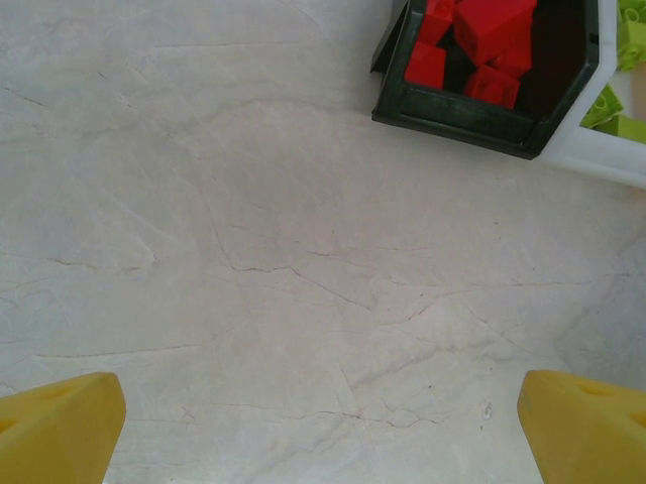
To push the red lego near <490, 25> off the nearer of the photo's left and right edges, which side of it do I poke, left or right?
Left

If this photo were printed on clear film and viewed from the front, would the lime green brick near <622, 126> be on the left or right of the red lego near <490, 25>?
Right

Sorting the red lego near <490, 25> and the lime green brick near <622, 126> by pixel row counted from the top, largest first, which ends up first in the list: the lime green brick near <622, 126> or the red lego near <490, 25>?
The lime green brick

